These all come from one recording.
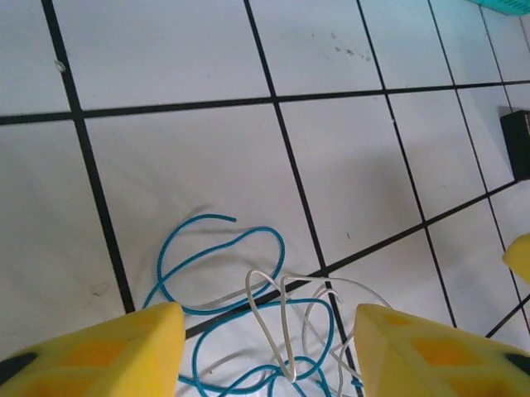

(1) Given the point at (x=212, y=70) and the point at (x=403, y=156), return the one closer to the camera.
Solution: point at (x=212, y=70)
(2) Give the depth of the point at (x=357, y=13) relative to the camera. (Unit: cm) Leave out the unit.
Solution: 23.5
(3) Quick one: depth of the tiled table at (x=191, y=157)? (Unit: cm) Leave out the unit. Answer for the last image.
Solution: 15.3
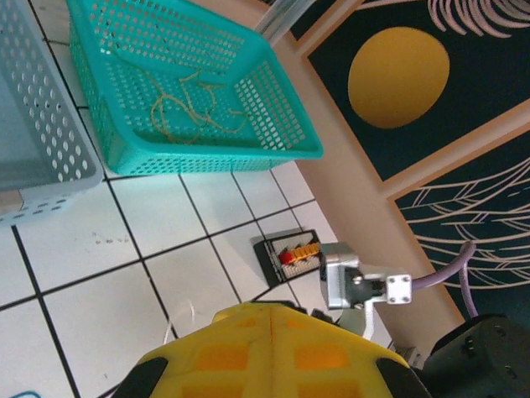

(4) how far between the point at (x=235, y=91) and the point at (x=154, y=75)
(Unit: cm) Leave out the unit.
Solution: 16.7
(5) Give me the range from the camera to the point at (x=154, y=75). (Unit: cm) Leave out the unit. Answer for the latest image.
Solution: 50.4
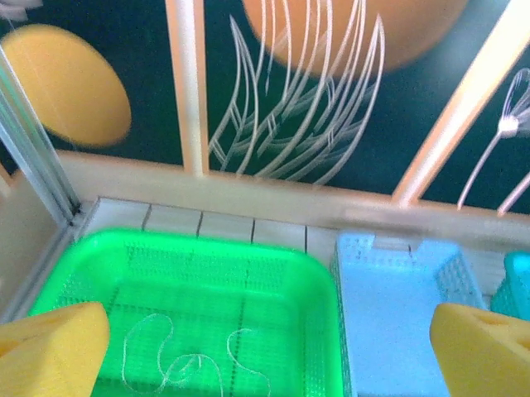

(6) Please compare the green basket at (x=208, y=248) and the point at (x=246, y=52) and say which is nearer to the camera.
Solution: point at (x=246, y=52)
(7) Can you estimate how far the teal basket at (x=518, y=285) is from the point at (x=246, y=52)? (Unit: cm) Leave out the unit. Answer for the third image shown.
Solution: 49.9
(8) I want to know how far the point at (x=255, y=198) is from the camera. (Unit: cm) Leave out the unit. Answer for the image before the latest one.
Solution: 53.8
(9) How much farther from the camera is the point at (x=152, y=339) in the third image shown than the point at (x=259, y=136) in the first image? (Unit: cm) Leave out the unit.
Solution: 29.1
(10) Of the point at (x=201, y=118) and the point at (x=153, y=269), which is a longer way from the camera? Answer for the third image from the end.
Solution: point at (x=201, y=118)
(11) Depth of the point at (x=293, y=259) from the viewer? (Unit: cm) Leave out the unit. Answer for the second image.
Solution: 49.1
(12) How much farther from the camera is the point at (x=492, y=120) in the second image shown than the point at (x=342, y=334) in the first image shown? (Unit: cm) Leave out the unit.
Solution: 35.4
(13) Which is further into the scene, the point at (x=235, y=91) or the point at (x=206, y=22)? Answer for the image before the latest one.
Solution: point at (x=235, y=91)
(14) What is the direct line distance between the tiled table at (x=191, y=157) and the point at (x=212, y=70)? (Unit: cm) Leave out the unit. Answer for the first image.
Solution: 4.9
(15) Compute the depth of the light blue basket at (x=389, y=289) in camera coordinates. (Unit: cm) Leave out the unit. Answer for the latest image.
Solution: 55.6
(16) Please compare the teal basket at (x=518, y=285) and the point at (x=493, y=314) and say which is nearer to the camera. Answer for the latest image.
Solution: point at (x=493, y=314)
